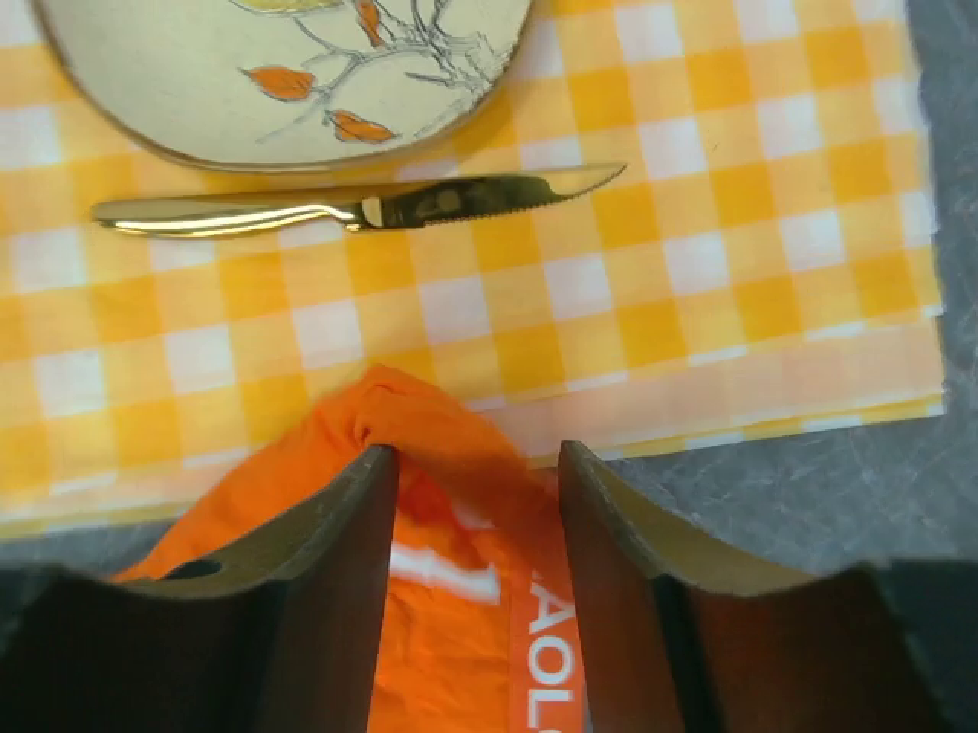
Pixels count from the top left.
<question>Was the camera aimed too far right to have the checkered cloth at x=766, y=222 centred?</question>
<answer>no</answer>
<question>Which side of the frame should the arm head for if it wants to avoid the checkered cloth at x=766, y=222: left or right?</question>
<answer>left</answer>
